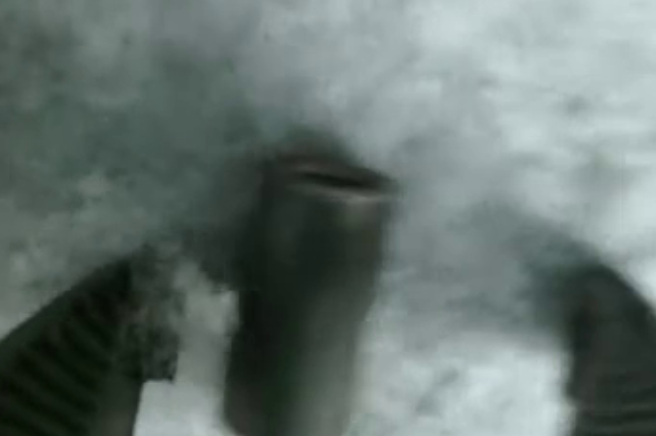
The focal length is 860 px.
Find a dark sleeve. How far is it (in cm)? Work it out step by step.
Pixel: (305, 301)
Edge pixels: (238, 289), (365, 317)
Size in the image = √((365 − 238)² + (317 − 289)²) = 130 px
Real size ≈ 1.6 cm
Depth = focal length × real size / size in the image = 860 × 1.6 / 130 = 10.6 cm
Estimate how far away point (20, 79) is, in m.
0.11
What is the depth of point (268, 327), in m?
0.10
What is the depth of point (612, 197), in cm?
10.9
